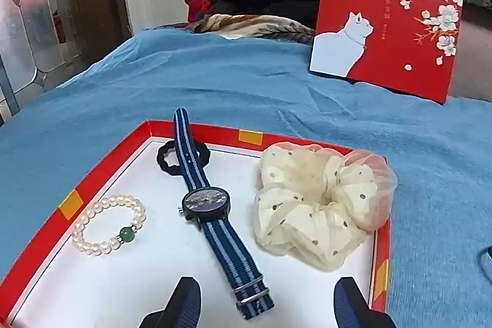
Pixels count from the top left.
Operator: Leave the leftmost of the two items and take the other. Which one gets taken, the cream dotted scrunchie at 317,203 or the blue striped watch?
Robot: The cream dotted scrunchie
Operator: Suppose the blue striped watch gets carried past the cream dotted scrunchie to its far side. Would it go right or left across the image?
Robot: Right
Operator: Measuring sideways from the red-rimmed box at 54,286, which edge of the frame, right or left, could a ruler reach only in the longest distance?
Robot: Right
